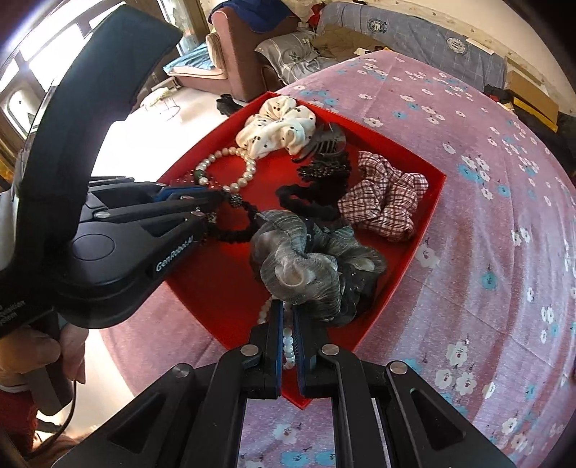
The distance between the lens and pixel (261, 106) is 23.6 cm.
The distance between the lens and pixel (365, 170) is 18.3 cm.
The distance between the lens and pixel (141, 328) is 17.1 cm.
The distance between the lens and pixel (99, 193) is 9.1 cm.
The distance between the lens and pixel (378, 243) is 17.7 cm.
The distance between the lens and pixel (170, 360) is 15.8 cm.
